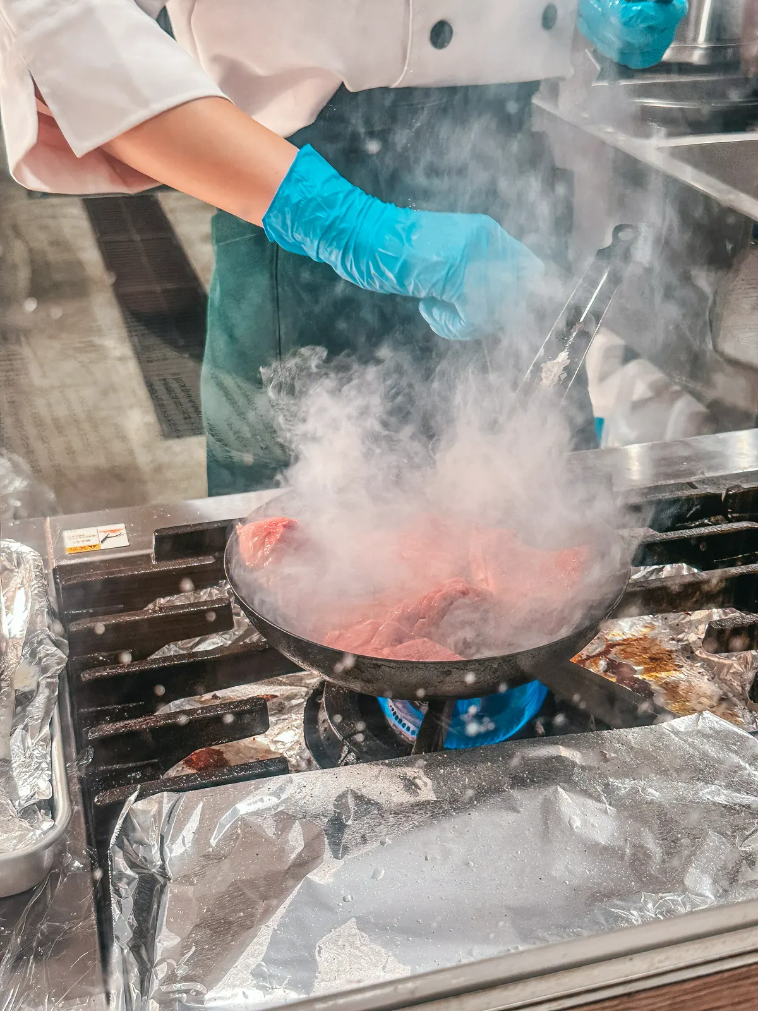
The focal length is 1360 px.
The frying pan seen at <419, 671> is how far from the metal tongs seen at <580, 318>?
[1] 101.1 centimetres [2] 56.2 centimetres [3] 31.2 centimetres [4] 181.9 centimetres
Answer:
[3]
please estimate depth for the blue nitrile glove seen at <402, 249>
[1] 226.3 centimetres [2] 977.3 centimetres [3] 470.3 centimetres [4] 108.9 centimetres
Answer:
[4]
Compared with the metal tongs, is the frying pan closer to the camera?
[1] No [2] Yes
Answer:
[2]
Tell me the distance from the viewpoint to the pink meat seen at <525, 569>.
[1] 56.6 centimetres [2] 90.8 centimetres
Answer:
[2]
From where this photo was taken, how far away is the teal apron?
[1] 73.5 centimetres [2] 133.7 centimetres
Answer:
[2]
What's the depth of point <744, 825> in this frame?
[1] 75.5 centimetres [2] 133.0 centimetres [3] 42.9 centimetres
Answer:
[1]
